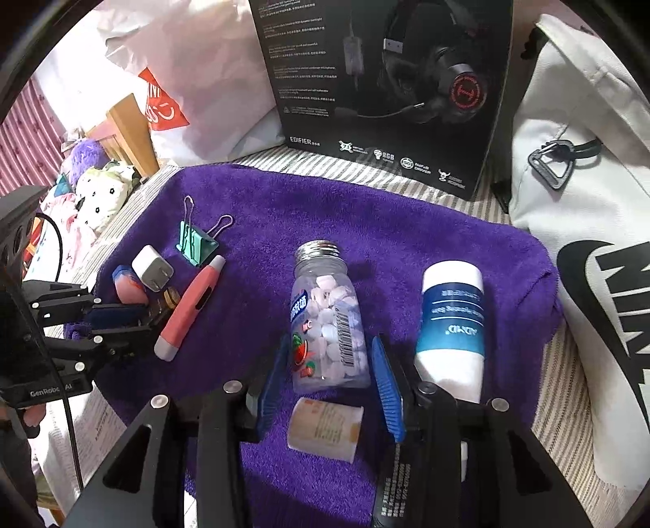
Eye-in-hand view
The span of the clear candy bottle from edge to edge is 3 cm.
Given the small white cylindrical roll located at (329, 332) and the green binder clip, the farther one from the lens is the green binder clip.
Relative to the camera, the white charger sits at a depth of 17 cm.
